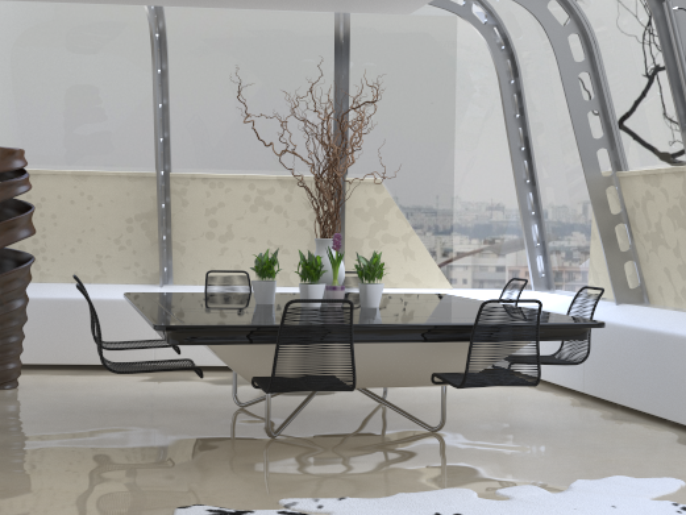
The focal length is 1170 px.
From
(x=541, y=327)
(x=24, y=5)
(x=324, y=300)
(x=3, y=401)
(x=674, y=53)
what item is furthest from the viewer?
(x=24, y=5)

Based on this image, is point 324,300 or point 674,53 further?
point 674,53

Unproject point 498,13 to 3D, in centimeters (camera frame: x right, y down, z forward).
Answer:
(130, -205, 971)

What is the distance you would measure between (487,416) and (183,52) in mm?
4334

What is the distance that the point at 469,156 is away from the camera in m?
10.4

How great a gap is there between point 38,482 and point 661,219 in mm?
4650

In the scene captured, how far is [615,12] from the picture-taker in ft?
26.7

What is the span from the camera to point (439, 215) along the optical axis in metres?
10.6

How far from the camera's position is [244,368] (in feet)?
21.5

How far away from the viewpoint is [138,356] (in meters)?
10.3

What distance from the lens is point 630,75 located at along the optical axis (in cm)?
823

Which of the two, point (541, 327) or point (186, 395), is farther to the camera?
point (186, 395)

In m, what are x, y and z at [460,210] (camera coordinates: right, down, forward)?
(1.07, -0.43, 10.57)

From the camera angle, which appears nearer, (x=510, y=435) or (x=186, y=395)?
(x=510, y=435)

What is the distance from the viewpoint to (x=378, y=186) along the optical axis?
1044 centimetres

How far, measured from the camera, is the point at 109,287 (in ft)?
34.4

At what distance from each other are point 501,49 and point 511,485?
17.2 feet

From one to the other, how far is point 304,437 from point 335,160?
1799mm

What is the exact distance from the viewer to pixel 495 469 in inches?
242

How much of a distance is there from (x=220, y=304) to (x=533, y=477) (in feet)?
8.24

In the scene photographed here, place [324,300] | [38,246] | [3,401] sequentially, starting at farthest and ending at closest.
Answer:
1. [38,246]
2. [3,401]
3. [324,300]

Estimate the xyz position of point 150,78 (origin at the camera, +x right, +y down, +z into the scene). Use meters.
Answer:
(-1.64, -1.55, 10.27)

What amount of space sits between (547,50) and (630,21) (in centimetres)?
146
